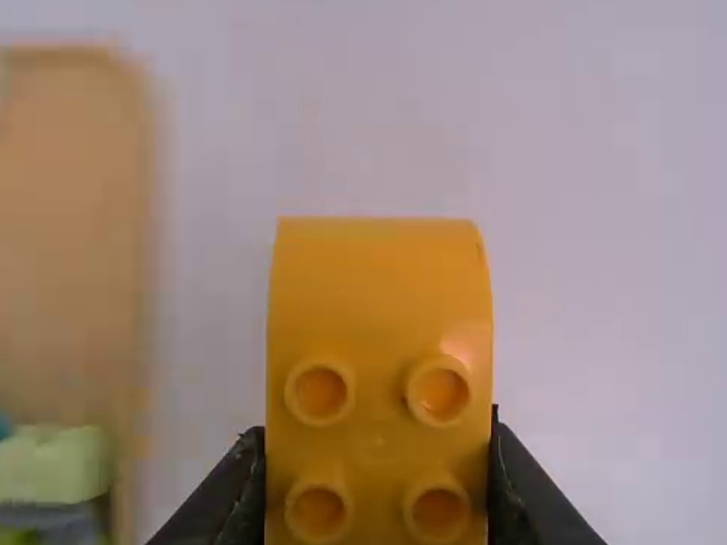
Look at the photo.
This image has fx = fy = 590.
### Note to self: check how much farther the spot at pixel x=268, y=62 is from the camera than the spot at pixel x=359, y=370. (Unit: centimeters) Digits only.
19.0

### Note to self: check how much farther the spot at pixel x=57, y=242 is from the camera than the spot at pixel x=449, y=374. (Unit: centimeters) Digits only.
16.8

### Note to self: check how much farther the spot at pixel x=290, y=213 is from the camera than the smaller yellow block at pixel x=379, y=424. (Unit: centimeters) Digits only.
17.6

### Work out how far the spot at pixel x=580, y=299 is from the camera's viewpoint. (Unit: centimeters) Digits only.
25.2

### How far does the spot at pixel x=702, y=104 lie from the point of view of this shot? (Unit: centimeters) Digits only.
27.1

